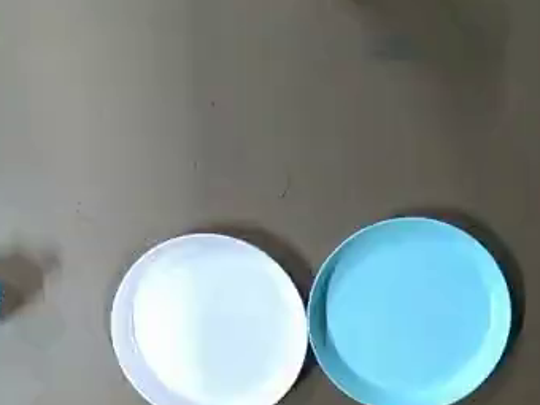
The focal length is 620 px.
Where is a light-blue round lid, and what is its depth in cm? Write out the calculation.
Pixel: (410, 300)
Opposite edges: (308, 315), (510, 315)
Size in pixels = 510 - 308 = 202 px
True size ≈ 18.4 cm
Depth = focal length · true size / size in pixels = 620 · 18.4 / 202 = 56.5 cm
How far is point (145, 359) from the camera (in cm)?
59.6
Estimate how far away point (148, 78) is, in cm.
54.2
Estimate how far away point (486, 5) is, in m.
0.51
